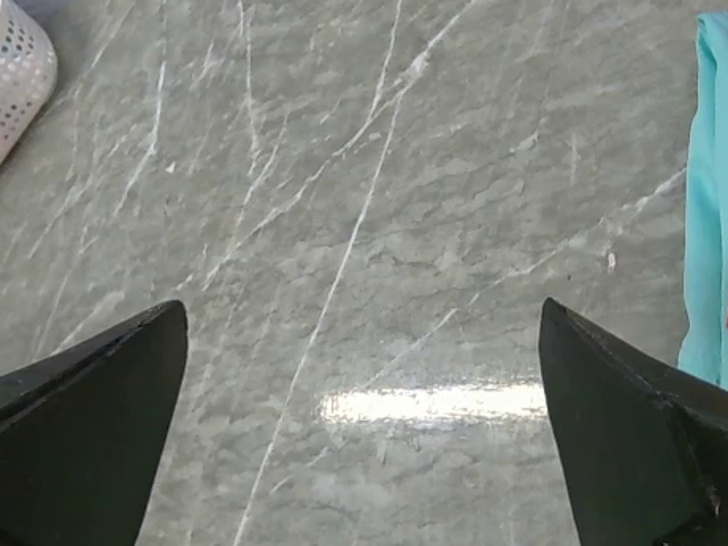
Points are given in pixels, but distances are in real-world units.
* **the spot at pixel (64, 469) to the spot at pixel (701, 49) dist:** 12 inches.
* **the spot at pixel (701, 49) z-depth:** 11 inches.
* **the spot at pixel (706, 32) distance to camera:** 11 inches.
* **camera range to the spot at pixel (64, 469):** 4 inches.
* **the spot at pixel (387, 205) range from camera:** 15 inches.
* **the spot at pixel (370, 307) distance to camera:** 14 inches.
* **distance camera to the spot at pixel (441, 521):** 12 inches.
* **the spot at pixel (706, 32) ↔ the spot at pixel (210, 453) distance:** 14 inches.
